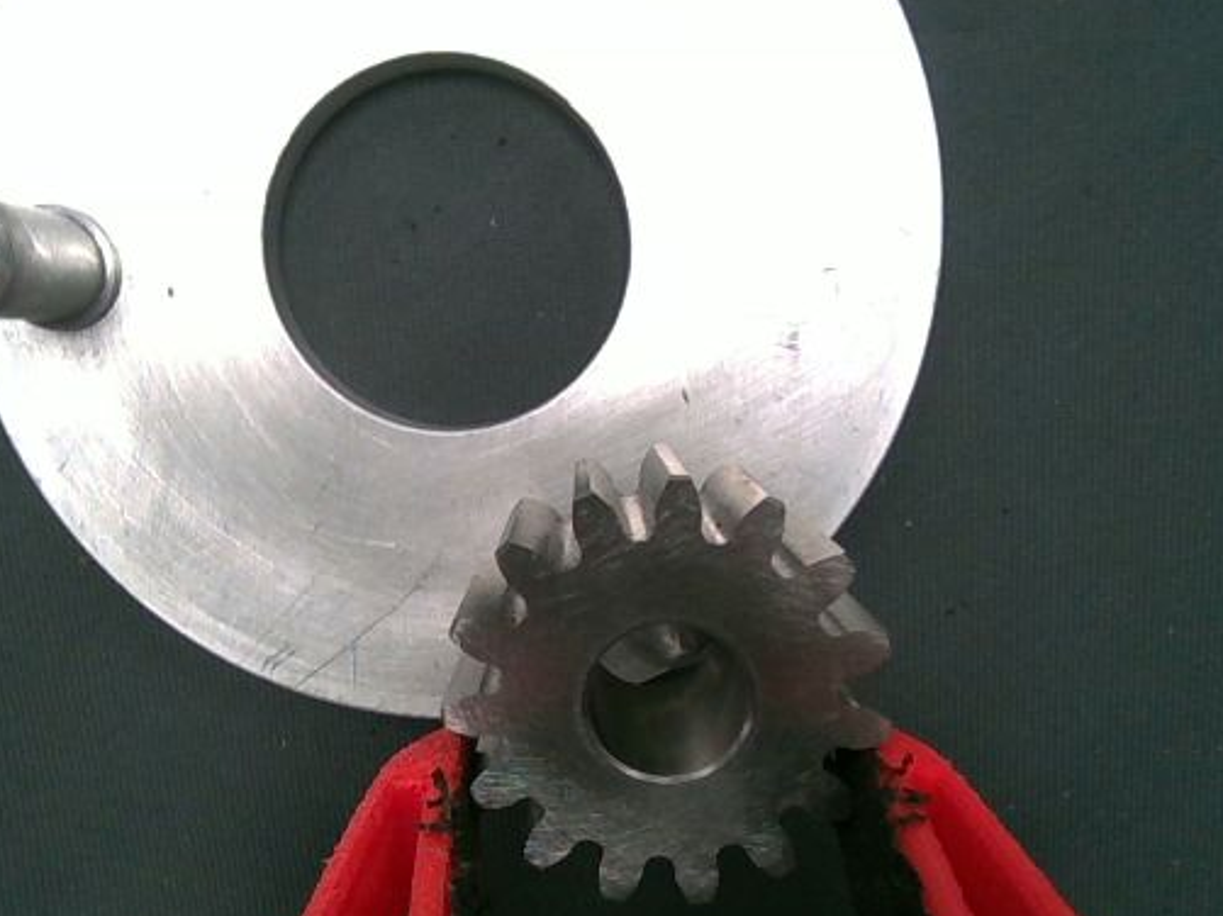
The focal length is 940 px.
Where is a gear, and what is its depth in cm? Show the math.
Position in the image: (661, 649)
Edge pixels: (527, 859), (783, 509)
Span in pixels = √((783 - 527)² + (859 - 509)²) = 434 px
Real span ≈ 4.1 cm
Distance = focal length × real span / span in pixels = 940 × 4.1 / 434 = 8.9 cm
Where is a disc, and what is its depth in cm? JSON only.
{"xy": [305, 529], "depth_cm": 13.7}
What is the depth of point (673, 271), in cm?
13.2
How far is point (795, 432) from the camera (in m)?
0.14
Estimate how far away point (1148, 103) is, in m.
0.13
